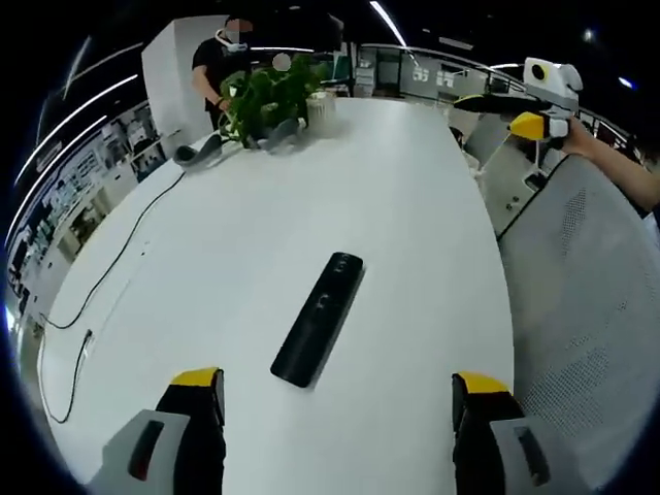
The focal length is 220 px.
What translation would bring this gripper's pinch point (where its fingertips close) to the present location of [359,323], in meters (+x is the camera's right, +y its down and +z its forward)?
(0.022, 0.012, 0.098)

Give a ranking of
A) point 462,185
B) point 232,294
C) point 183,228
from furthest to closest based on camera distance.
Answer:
point 462,185 > point 183,228 > point 232,294

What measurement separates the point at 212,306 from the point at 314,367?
0.492ft

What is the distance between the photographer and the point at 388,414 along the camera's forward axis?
0.536 ft

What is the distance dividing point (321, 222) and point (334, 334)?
0.557ft

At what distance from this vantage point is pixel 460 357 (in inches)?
7.51

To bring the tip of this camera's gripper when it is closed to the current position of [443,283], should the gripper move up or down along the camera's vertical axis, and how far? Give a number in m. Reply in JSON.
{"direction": "up", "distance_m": 0.026}

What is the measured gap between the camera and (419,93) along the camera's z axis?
12.546ft

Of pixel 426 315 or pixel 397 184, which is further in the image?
pixel 397 184

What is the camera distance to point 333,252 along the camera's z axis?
282 millimetres

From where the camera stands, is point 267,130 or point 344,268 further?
point 267,130

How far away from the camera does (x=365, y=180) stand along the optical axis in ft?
1.270

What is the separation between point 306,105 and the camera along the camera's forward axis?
19.23 inches

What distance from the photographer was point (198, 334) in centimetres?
21.0

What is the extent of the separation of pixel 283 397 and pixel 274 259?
0.171 m

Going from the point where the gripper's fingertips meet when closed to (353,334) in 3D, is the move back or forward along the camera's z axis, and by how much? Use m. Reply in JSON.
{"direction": "forward", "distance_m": 0.091}

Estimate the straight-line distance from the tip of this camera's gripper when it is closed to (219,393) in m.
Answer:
0.073

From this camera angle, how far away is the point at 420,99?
150.91 inches

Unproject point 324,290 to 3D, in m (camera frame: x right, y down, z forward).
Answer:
(-0.017, 0.028, 0.226)

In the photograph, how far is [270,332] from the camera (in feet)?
0.711

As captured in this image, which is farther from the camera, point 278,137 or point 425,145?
point 425,145

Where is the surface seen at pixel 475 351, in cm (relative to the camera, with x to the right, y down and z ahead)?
(14.9, 9.6, 19.3)

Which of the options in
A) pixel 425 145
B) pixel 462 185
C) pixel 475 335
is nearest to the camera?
pixel 475 335

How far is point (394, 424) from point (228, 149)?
768 millimetres

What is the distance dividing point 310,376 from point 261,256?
173 millimetres

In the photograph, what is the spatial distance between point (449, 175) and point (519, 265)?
0.267m

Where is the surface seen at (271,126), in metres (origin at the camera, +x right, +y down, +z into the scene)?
(-0.185, -0.368, 0.481)
